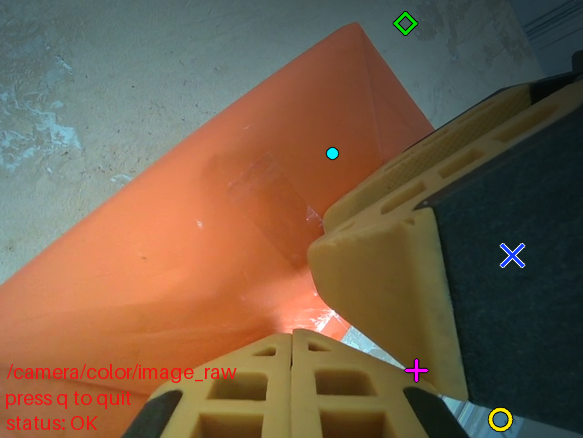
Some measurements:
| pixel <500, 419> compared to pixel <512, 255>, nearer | pixel <512, 255> |
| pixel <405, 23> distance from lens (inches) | 14.6 |
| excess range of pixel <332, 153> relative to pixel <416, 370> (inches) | 1.5 |
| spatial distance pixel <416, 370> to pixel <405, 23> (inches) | 15.7 |
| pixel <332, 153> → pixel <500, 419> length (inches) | 15.8 |
